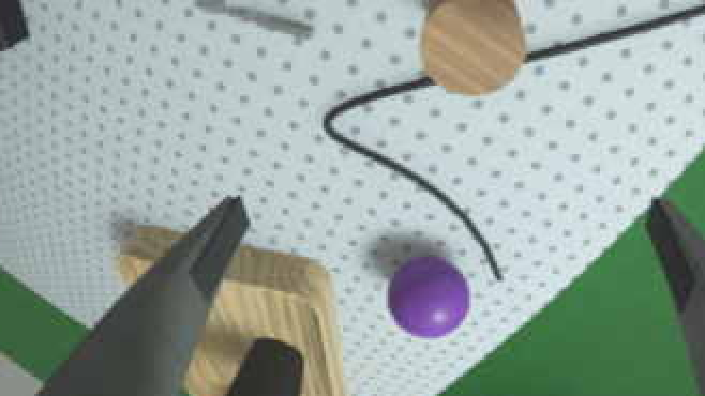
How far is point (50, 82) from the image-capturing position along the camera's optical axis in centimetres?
31.4

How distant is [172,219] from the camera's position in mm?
368

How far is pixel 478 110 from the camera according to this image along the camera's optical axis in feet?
0.82

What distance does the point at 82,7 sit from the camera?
26.7 centimetres

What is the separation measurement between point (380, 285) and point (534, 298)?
11.9cm

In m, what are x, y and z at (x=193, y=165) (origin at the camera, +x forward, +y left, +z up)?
(0.325, 0.113, 0.019)

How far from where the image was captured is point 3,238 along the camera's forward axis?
490mm

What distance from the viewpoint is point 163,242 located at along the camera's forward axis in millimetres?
365

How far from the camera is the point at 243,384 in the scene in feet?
1.30

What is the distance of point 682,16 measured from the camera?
7.17 inches

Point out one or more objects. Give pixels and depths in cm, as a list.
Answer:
- cylinder [472, 31]: 15.1 cm
- ball [429, 296]: 28.8 cm

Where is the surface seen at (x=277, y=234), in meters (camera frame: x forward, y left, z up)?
(0.348, 0.056, -0.027)
